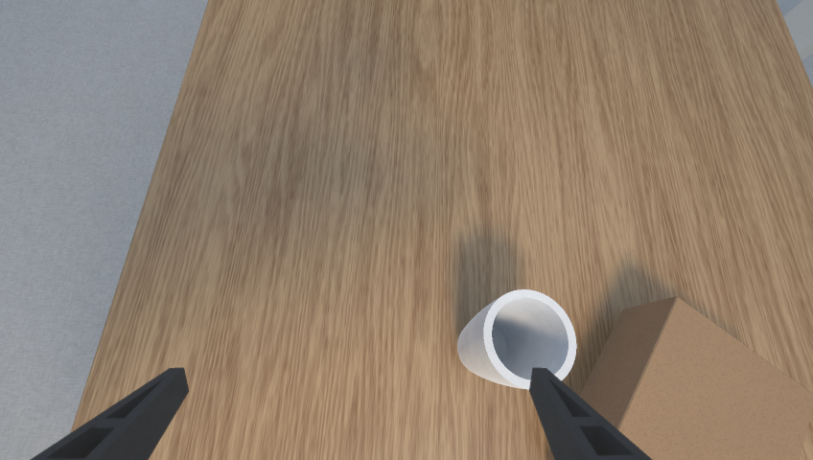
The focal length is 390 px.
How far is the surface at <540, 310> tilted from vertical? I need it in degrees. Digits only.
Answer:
2
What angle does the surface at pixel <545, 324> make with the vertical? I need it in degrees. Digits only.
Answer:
3
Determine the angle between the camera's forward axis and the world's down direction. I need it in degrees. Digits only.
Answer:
22
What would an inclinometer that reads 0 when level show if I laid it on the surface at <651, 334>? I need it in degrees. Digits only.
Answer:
90
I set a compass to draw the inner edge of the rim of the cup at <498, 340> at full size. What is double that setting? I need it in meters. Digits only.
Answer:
0.045
